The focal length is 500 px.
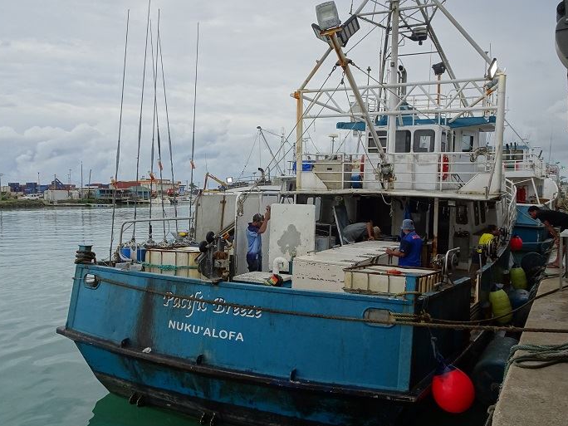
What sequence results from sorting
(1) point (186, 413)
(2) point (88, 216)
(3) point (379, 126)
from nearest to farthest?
(1) point (186, 413) < (3) point (379, 126) < (2) point (88, 216)

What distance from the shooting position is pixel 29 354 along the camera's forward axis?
10449 mm

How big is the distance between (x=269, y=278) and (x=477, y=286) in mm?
3674

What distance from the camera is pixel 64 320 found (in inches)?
512

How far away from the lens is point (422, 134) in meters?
12.0

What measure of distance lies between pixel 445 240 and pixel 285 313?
582cm

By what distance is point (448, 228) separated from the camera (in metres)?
10.7

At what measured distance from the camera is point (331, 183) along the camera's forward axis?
1001 centimetres

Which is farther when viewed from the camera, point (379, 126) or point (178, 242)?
point (379, 126)

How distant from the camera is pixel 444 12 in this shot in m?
9.89

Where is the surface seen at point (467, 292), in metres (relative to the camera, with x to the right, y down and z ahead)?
(2.76, 1.19, 7.55)

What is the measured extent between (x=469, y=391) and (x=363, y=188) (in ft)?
15.8

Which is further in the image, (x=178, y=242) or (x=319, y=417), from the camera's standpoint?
(x=178, y=242)

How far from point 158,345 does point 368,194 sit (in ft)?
15.1

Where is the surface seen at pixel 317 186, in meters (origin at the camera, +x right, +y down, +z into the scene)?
(0.66, -0.52, 9.91)

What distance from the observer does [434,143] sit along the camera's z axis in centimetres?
1174

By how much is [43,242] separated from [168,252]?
26.9 m

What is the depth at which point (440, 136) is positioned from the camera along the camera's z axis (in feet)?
37.4

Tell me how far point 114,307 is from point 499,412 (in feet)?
17.3

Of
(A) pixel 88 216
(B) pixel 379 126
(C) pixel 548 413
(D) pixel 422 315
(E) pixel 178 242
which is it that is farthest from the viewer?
(A) pixel 88 216

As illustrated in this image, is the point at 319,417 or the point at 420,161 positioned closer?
the point at 319,417

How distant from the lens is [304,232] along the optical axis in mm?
8163

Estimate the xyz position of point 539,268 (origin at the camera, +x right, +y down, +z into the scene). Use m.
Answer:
(7.34, 1.60, 14.49)
